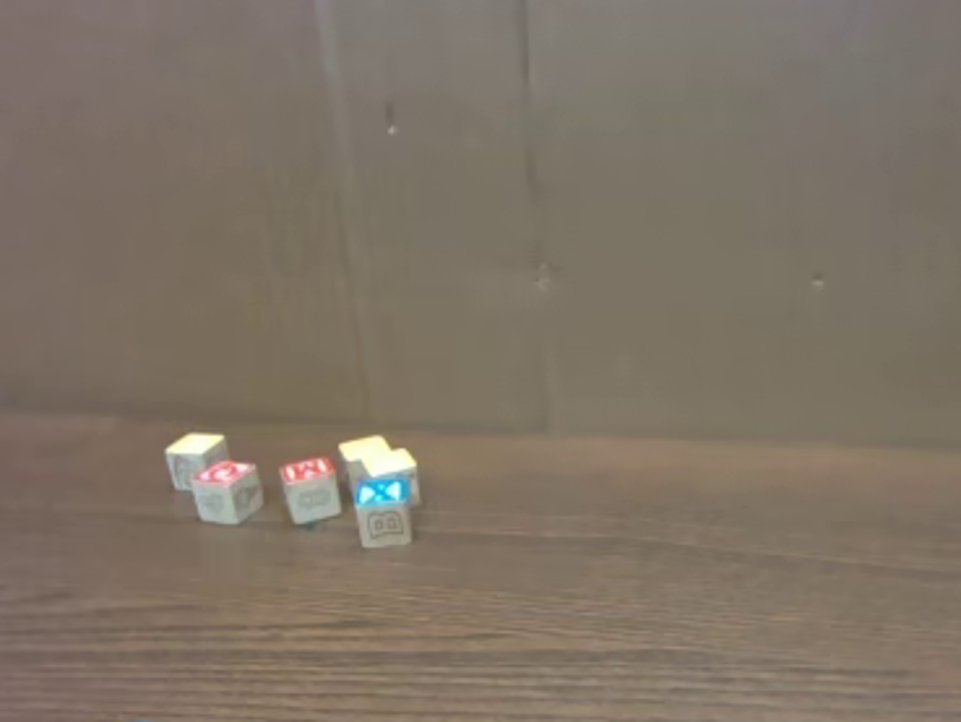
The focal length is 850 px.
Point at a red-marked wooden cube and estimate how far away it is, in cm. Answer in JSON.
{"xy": [225, 486], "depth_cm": 53.4}
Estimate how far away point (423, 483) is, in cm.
58.7
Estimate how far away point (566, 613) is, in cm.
44.0
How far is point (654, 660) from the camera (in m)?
0.40
